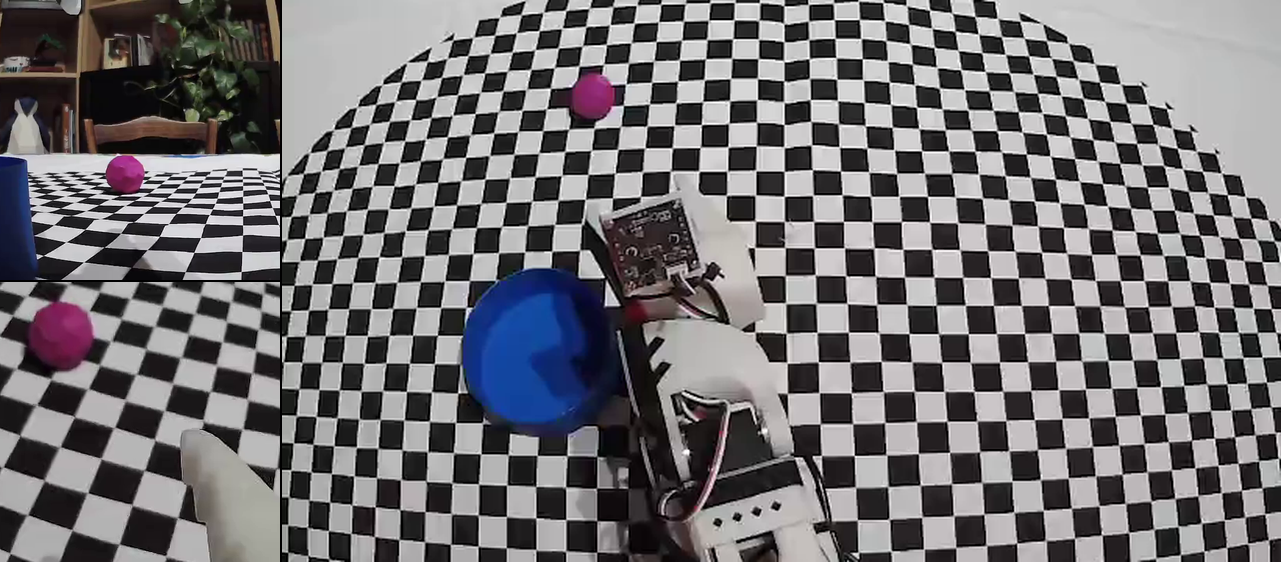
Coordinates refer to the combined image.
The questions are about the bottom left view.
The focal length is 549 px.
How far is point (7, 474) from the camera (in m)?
0.233
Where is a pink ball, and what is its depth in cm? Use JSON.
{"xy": [61, 333], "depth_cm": 26.7}
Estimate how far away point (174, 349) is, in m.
0.305
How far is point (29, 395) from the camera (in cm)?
26.9
